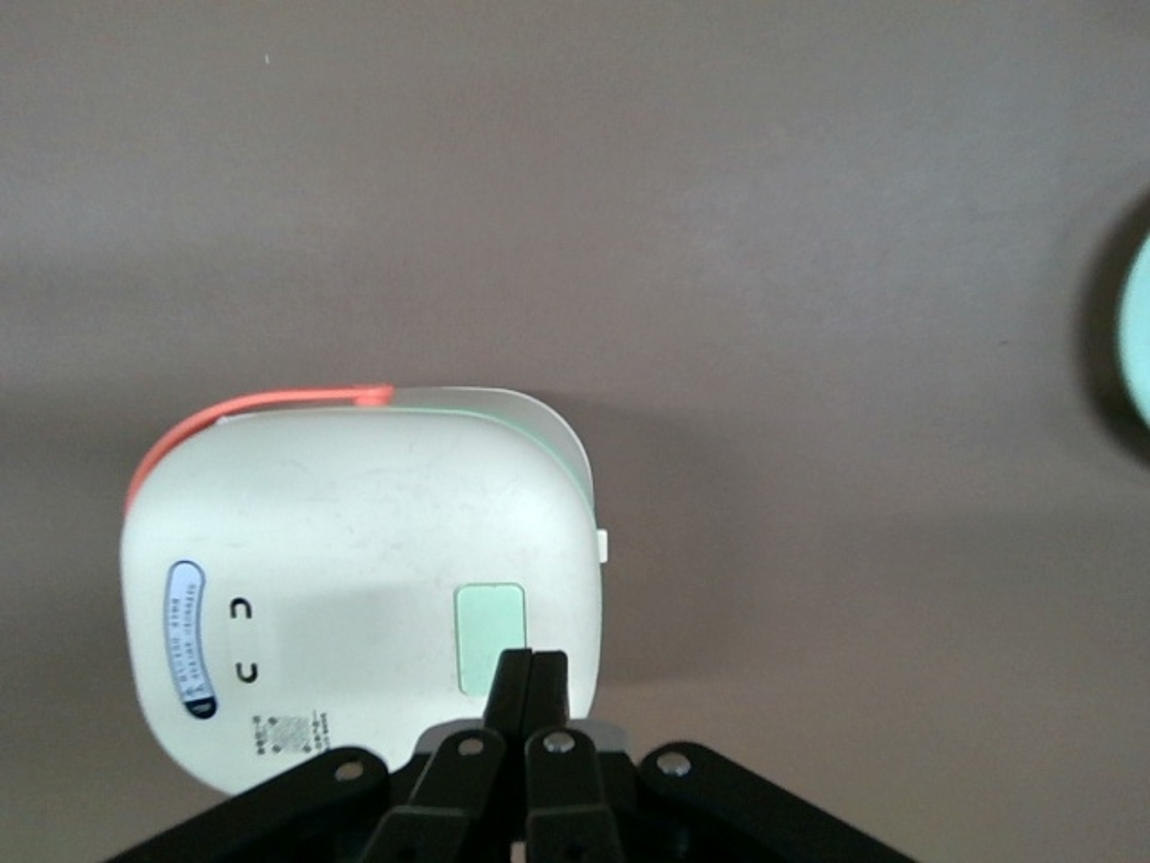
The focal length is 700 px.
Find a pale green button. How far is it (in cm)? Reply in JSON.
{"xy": [489, 610], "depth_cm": 25.7}
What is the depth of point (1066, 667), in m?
0.439
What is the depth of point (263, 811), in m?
0.092
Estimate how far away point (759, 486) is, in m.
0.428
